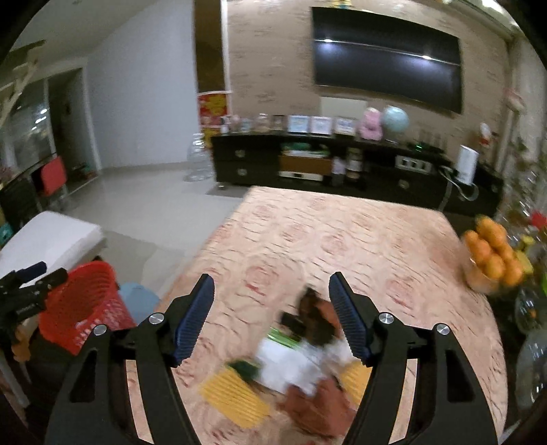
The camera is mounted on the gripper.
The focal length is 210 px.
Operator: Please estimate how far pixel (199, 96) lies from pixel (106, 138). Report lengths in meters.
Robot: 1.991 m
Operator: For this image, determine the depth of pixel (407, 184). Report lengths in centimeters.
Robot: 111.2 cm
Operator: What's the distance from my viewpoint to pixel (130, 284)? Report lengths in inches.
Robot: 19.3 in
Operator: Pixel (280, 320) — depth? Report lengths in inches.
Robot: 11.5 in
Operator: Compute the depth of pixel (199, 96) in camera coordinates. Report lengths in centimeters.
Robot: 164.5 cm
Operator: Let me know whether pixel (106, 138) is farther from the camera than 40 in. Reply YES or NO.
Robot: YES
